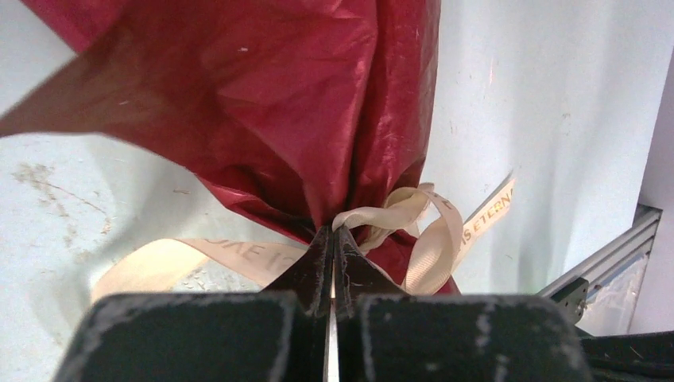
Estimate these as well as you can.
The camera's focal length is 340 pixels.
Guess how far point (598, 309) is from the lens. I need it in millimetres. 508 millimetres from the camera.
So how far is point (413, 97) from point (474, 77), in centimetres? My estimate is 14.7 centimetres.
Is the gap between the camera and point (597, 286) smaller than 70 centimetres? yes
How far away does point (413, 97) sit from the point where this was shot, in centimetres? The camera is 13.1 centimetres from point (413, 97).
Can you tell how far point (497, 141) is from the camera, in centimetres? It's roughly 28.4 centimetres from the lens.
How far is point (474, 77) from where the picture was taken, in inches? Looks like 9.9 inches.
